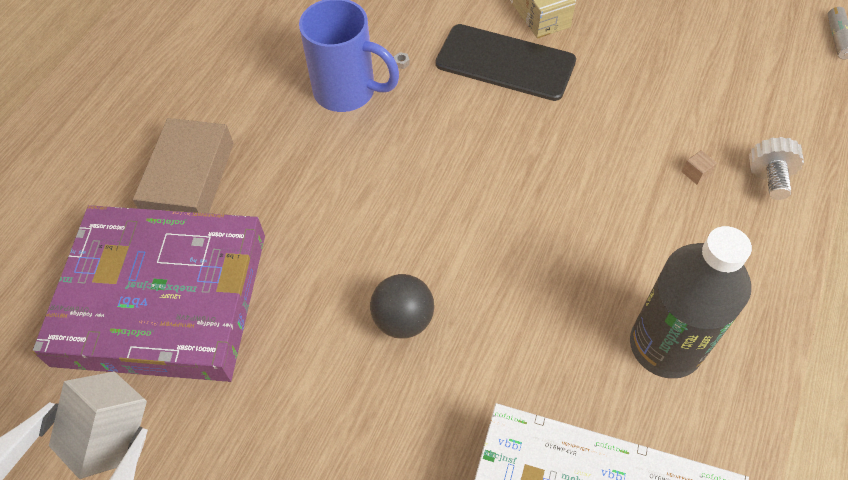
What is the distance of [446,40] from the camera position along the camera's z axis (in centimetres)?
87.1

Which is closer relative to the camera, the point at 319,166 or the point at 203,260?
the point at 203,260

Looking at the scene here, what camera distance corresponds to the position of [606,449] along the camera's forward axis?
22.86 inches

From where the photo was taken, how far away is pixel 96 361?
0.657m

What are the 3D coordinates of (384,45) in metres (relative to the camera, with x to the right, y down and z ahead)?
(-0.045, -0.223, 0.880)

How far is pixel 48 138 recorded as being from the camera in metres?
0.817

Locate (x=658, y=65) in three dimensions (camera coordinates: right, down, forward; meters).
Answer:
(0.262, -0.195, 0.857)

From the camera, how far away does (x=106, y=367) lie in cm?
66.8

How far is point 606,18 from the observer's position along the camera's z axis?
897 millimetres

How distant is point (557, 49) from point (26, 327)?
24.13 inches

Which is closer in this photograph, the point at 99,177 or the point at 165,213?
the point at 165,213

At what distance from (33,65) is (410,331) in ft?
6.219

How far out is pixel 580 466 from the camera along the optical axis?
0.574 m

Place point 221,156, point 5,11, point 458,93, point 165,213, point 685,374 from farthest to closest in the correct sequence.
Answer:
point 5,11 → point 458,93 → point 221,156 → point 165,213 → point 685,374

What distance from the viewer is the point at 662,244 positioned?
736 mm

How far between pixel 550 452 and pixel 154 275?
0.376 metres

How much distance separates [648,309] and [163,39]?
0.625 m
